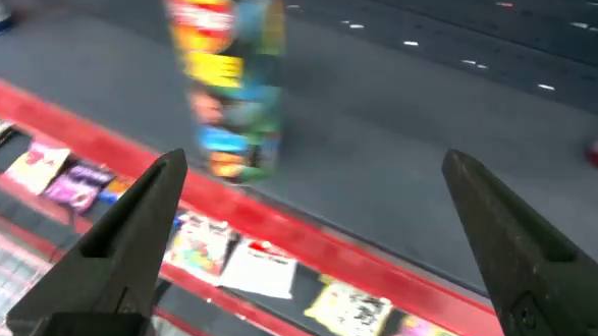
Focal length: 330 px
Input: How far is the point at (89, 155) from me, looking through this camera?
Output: The camera is 13.5in from the point at (89, 155).
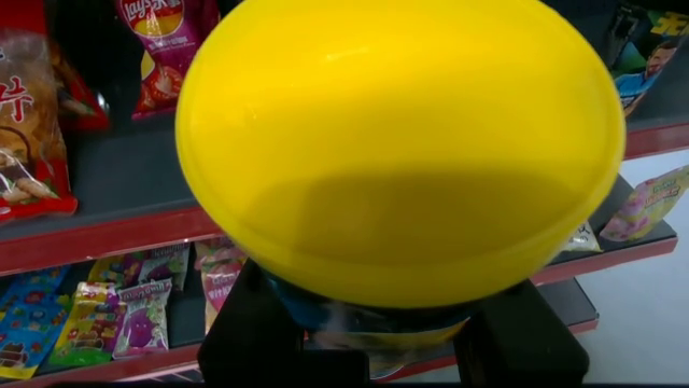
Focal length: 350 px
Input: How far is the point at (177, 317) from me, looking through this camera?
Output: The camera is 28.3in from the point at (177, 317).
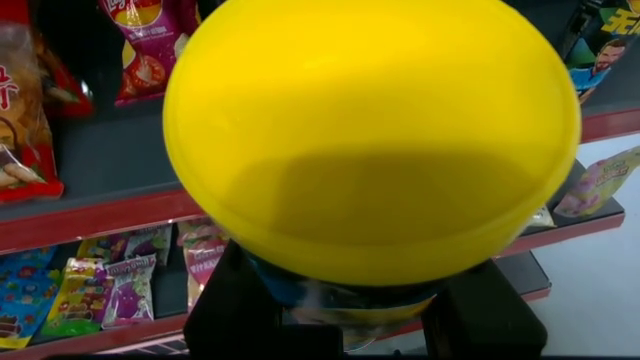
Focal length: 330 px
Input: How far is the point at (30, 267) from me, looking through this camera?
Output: The camera is 29.4in from the point at (30, 267).
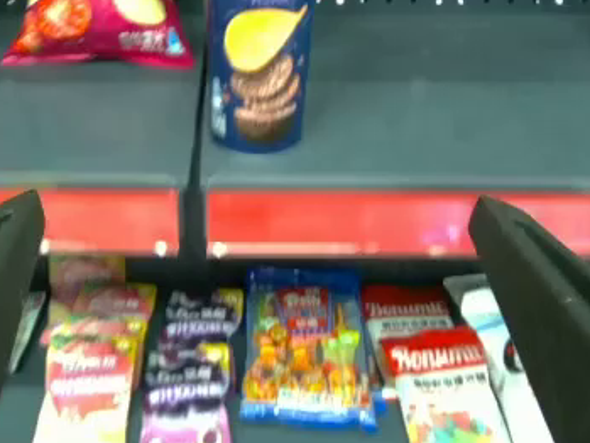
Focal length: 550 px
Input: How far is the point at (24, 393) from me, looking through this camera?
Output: The camera is 25.7in from the point at (24, 393).
